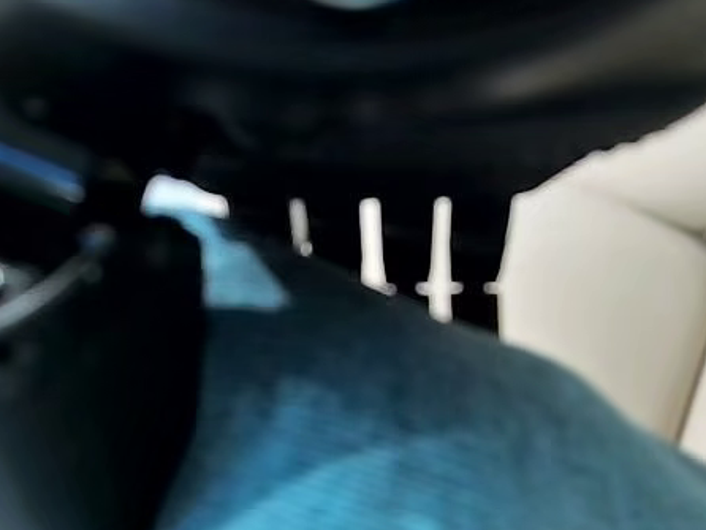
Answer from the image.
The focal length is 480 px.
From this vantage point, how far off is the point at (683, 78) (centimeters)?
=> Around 5.5 centimeters.
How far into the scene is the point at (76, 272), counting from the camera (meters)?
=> Its depth is about 0.059 meters.
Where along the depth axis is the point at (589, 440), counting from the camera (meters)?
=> Its depth is about 0.077 meters.
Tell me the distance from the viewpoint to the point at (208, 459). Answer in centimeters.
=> It's roughly 7.3 centimeters from the lens.
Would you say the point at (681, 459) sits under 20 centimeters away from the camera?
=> Yes
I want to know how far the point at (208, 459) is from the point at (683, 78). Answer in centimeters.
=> 8.2 centimeters or so.
